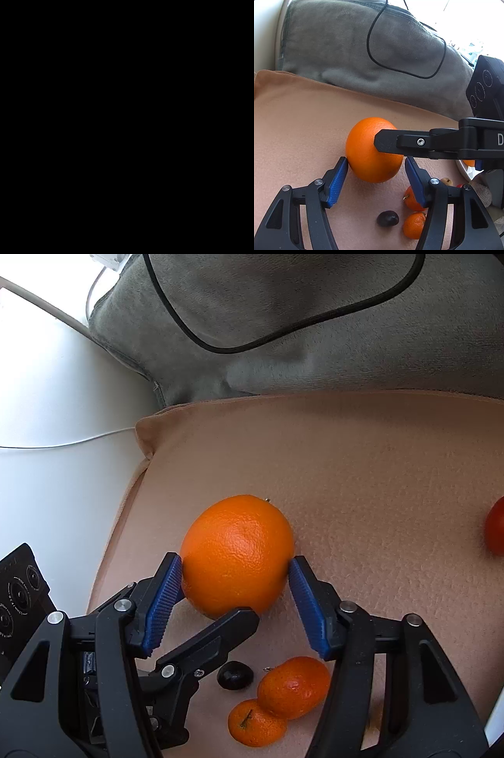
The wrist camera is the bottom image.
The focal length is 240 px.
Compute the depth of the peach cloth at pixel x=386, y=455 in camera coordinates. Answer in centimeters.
13.3 cm.

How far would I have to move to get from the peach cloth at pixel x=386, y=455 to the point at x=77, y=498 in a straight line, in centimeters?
The distance is about 34.1 cm.

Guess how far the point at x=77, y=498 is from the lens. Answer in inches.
The depth is 10.1 in.

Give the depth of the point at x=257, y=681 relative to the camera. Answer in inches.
Approximately 5.1 in.

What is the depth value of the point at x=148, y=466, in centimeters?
Estimated at 31.0 cm.

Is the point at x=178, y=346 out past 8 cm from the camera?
yep

